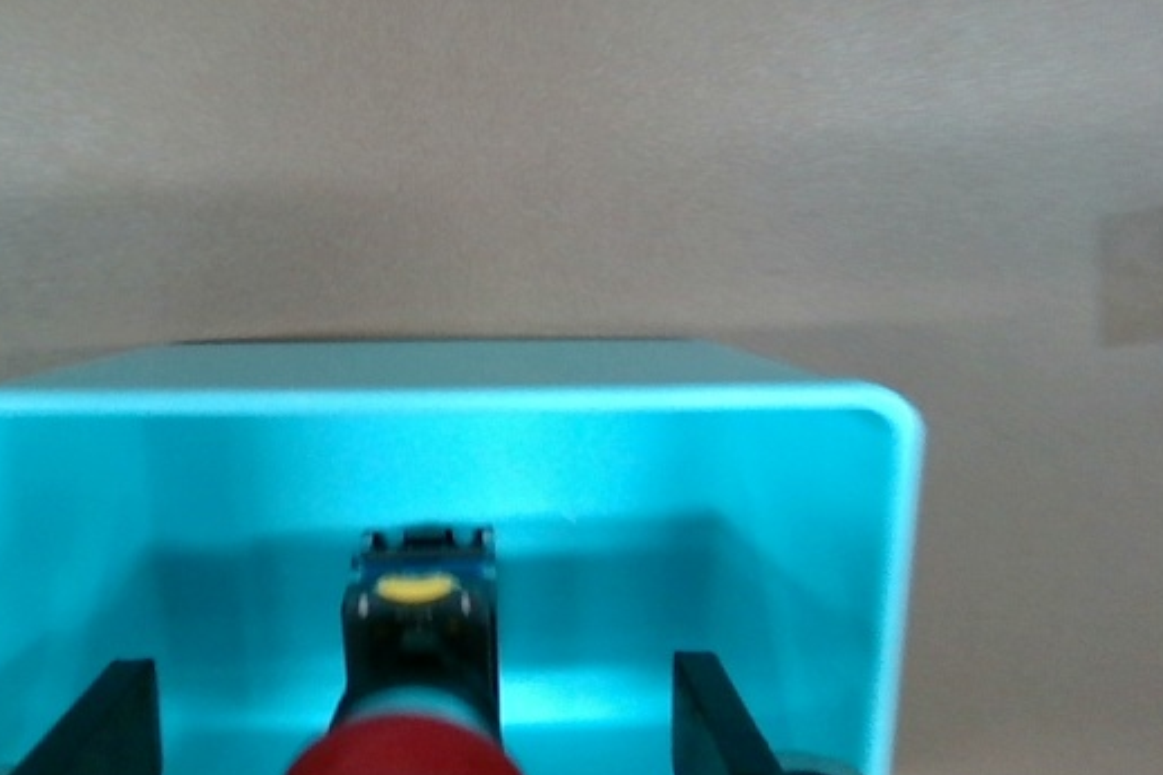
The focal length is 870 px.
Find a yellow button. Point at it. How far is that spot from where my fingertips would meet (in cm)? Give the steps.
Where the fingertips would meet: pixel (420, 676), depth ≈ 16.4 cm
Yellow button: pixel (411, 590), depth ≈ 14.9 cm
Ahead = object depth - fingertip depth = 14.9 - 16.4 = -1.5 cm
Right of the fingertips ≈ -0.1 cm
Down from the fingertips ≈ -2.1 cm
Total distance = sqrt(ahead^2 + right^2 + down^2) = sqrt((-1.5)^2 + (-0.1)^2 + (-2.1)^2) = 2.6 cm
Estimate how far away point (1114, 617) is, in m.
0.202
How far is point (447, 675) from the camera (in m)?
0.134
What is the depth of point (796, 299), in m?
0.186
